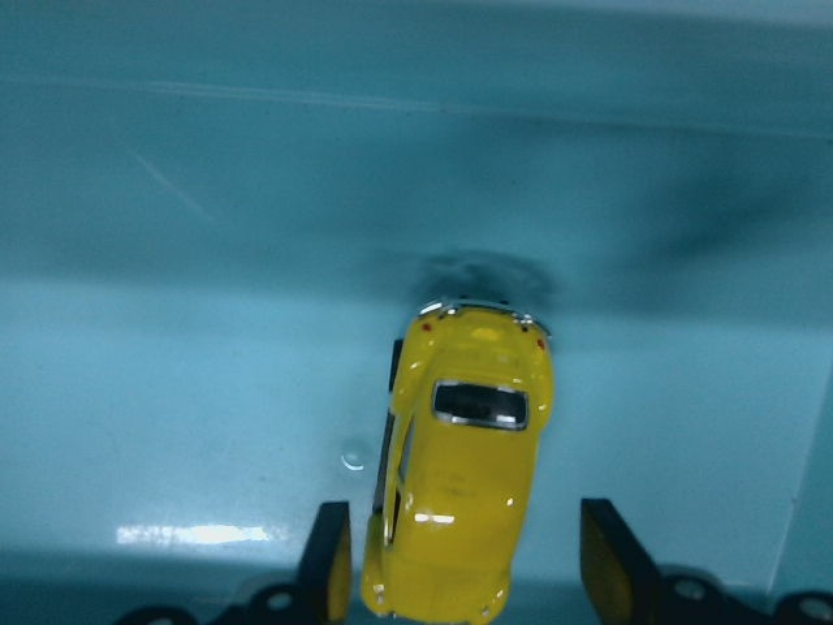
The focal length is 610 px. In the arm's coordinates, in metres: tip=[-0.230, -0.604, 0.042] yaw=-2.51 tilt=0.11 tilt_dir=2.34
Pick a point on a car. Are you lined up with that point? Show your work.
Car: pixel (473, 387)
Where the gripper would land: (462, 521)
Gap right in the image ≈ 0.004 m
Gap up in the image ≈ 0.036 m
Image right, in the arm's axes = (cos(yaw), sin(yaw)) = (cos(-2.51), sin(-2.51)) = (-0.807, -0.590)
Image up, in the arm's axes = (-sin(yaw), cos(yaw)) = (0.590, -0.807)
Move = gap right × image right + gap up × image up = 0.004 × (-0.807, -0.590) + 0.036 × (0.590, -0.807) = (0.018, -0.031) m
Goal = tip + move = (-0.230, -0.604) + (0.018, -0.031) = (-0.212, -0.635) m
Distance to move = √(0.018² + (-0.031)²) = 0.036 m
Lined up (within 0.02 m)? 0.036 ≥ 0.02, so no
